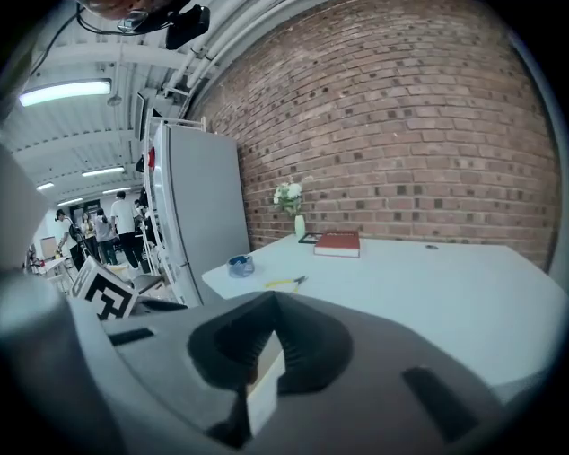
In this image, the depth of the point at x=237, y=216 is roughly 95.5 centimetres.
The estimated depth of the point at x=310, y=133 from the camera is 65.6 centimetres.
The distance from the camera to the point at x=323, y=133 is 62.1 centimetres.
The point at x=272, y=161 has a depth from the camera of 84.1 centimetres.
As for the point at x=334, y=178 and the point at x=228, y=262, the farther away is the point at x=334, y=178.
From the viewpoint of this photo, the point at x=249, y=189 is 101.5 centimetres away.
